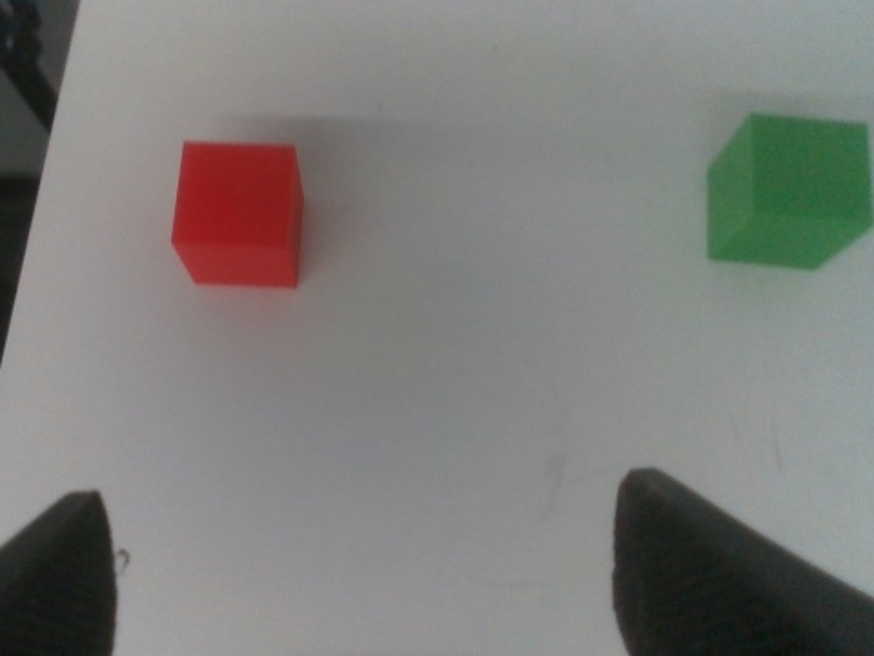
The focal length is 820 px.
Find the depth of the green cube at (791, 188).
34.4 cm

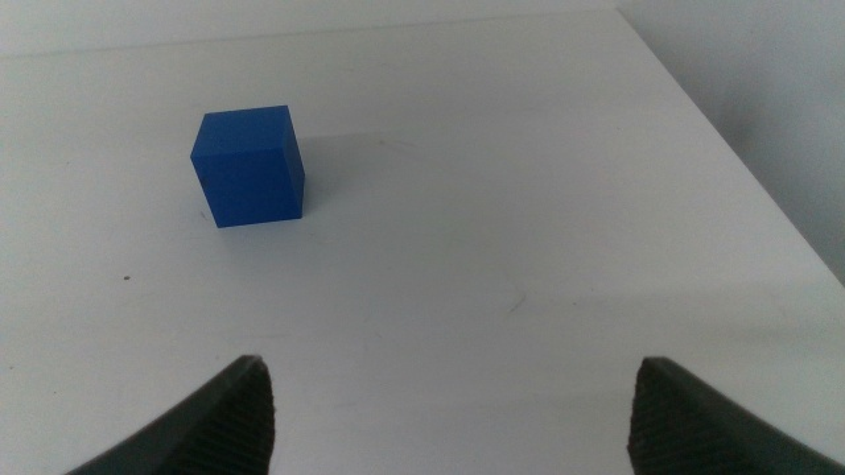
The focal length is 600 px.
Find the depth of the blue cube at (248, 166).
34.1 cm

